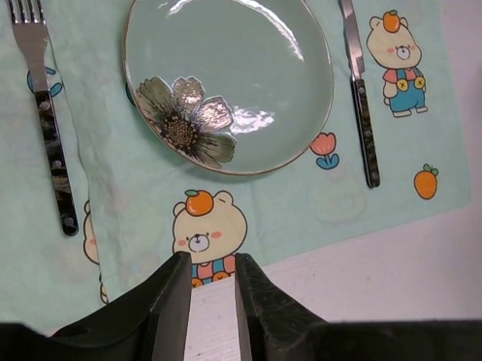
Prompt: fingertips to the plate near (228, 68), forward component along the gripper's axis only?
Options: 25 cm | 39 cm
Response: 25 cm

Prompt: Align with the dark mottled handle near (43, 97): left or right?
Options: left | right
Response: left

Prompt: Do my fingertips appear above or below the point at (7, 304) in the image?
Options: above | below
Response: above

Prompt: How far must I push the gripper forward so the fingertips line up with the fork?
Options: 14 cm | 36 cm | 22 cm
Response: 22 cm

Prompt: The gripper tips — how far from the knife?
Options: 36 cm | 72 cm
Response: 36 cm

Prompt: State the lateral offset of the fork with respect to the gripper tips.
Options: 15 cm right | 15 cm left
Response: 15 cm left

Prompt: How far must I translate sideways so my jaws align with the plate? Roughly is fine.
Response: 1 cm right

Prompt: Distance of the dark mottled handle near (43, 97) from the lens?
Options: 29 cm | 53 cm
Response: 29 cm

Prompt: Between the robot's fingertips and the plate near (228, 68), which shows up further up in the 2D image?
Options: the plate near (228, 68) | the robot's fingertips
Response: the plate near (228, 68)

